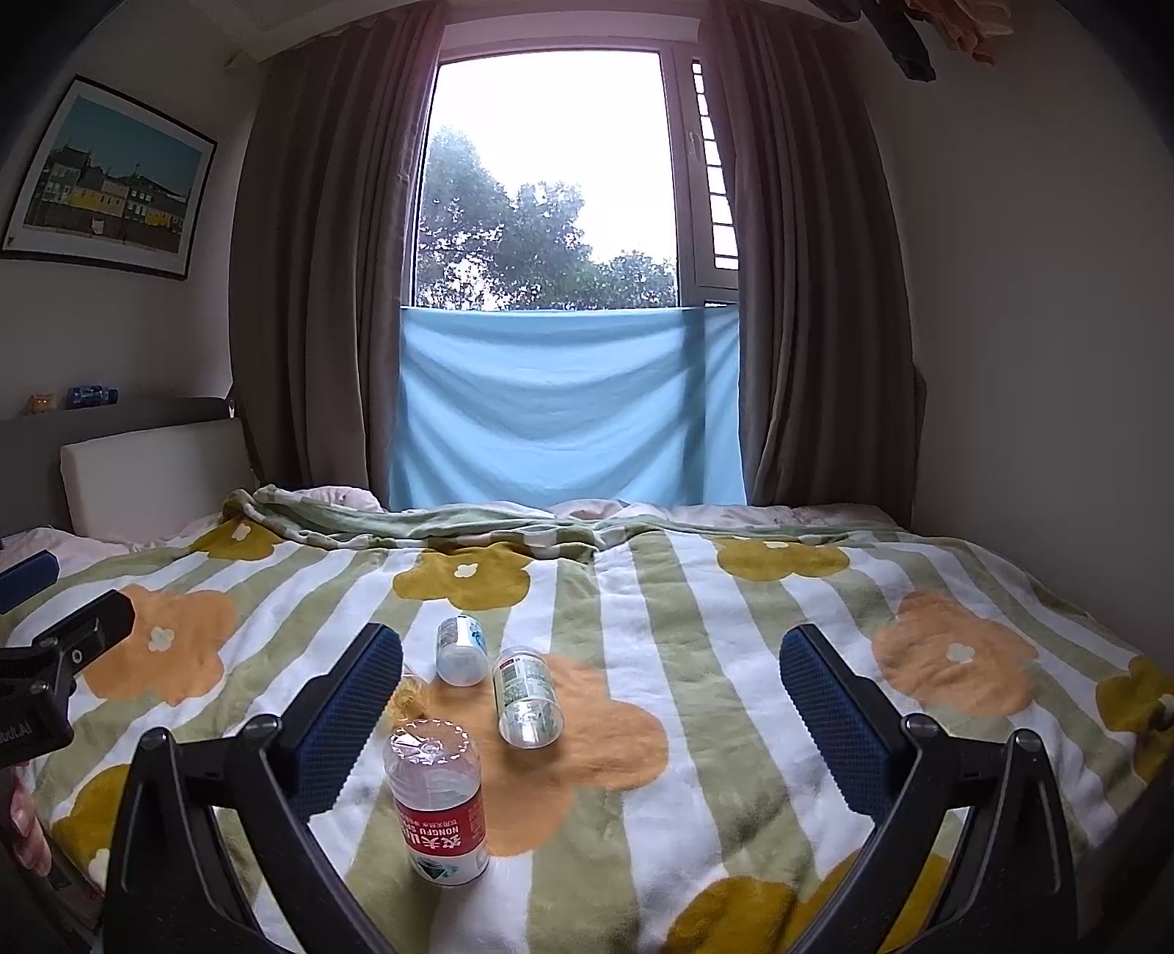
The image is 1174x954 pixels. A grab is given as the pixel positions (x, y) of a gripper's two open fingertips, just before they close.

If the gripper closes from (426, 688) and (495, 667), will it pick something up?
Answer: No

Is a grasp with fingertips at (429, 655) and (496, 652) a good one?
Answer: Yes

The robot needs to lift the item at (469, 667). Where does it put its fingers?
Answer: [[431, 654], [493, 647]]

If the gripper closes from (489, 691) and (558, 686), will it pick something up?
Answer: Yes

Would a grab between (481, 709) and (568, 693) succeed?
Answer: Yes

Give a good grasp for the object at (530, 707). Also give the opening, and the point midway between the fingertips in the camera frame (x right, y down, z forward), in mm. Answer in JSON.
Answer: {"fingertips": [[487, 699], [562, 693]], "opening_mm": 77, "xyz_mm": [-64, 197, 426]}

